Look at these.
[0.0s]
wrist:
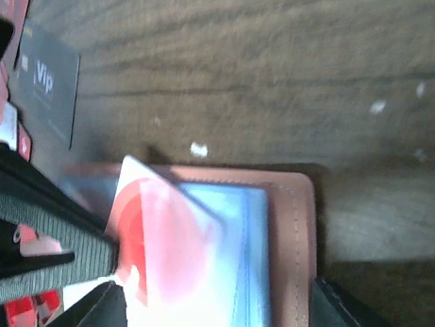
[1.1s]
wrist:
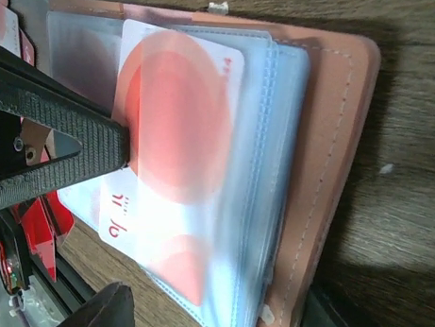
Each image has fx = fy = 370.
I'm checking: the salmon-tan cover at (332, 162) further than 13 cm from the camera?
nope
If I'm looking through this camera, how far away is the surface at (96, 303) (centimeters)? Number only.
7.8
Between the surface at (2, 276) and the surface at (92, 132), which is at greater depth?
surface at (2, 276)
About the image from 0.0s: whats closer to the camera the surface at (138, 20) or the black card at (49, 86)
surface at (138, 20)
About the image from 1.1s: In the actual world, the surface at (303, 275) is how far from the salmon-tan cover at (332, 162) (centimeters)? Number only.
2.9
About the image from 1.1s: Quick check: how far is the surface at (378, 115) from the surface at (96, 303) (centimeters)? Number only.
7.1
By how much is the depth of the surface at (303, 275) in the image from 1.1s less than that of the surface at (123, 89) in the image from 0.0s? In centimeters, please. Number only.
7.0
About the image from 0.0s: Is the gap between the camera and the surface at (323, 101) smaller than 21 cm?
yep
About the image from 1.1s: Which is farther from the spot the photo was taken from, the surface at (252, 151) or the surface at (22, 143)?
surface at (22, 143)
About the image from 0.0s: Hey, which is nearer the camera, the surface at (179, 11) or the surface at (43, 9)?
surface at (179, 11)
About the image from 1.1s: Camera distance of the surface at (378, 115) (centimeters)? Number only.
7.5
